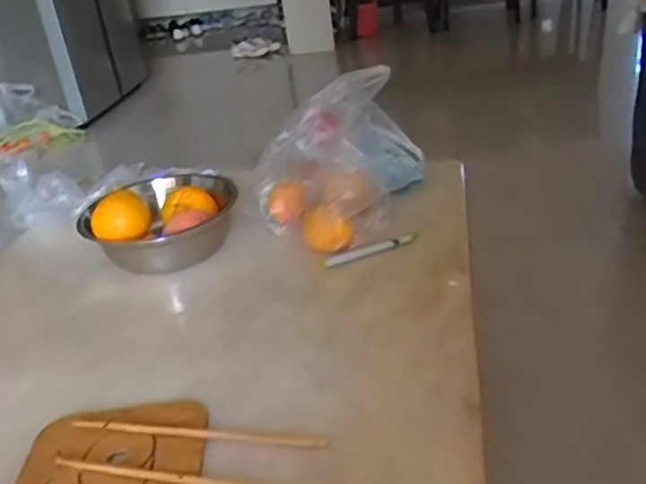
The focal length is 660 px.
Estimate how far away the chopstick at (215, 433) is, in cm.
59.0
